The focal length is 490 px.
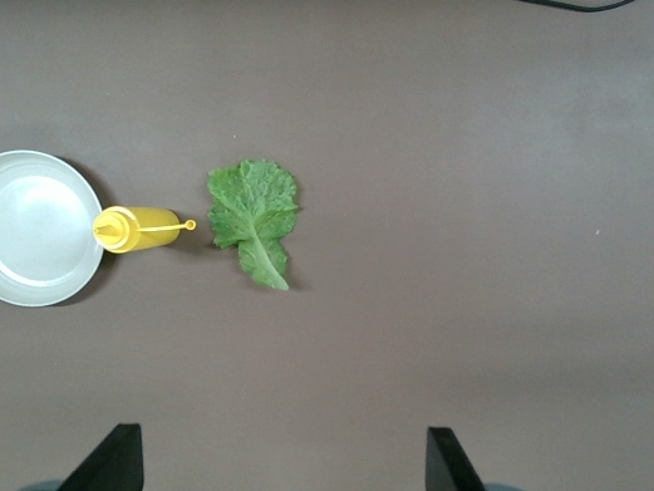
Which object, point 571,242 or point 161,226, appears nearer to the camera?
point 161,226

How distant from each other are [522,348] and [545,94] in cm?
32.6

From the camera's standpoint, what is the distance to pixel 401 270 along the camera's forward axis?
24.92 inches

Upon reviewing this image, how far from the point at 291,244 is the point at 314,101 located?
0.183 m

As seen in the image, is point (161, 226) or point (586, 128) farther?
point (586, 128)

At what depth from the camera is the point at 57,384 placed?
25.48 inches

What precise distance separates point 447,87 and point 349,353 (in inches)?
14.29

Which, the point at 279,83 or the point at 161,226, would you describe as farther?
the point at 279,83

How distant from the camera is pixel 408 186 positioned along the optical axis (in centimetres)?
62.5

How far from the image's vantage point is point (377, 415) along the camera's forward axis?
64.7 cm

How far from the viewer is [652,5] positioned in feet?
1.992

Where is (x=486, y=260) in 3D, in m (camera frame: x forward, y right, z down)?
(0.631, 0.206, 0.020)

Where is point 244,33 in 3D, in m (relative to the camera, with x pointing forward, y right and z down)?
(0.613, -0.104, -0.265)

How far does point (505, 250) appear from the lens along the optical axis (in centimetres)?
63.0

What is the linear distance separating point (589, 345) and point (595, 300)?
0.061 metres

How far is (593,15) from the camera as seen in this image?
1.996 ft

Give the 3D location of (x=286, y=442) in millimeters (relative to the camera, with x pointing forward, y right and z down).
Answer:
(652, -55, 269)

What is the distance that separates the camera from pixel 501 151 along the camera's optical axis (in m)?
0.621

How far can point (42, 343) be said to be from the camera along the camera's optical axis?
64.3 centimetres

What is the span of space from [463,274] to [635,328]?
0.786 feet

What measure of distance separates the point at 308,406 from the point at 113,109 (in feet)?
1.517
